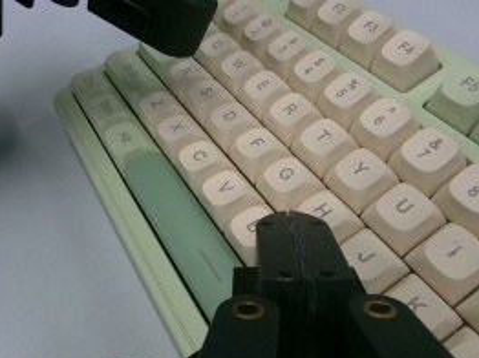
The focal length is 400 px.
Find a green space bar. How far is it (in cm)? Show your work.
Position in the image: (203, 260)
Endpoints: (161, 244), (207, 217)
Size in the image = √((207 - 161)² + (244 - 217)²) = 53 px
True size ≈ 1.7 cm
Distance from the camera = focal length · true size / size in the image = 400 · 1.7 / 53 = 12.8 cm
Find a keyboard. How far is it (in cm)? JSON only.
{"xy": [326, 117], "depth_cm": 14.7}
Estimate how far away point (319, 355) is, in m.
0.075
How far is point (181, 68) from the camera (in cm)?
17.5
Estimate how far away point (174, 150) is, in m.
0.150
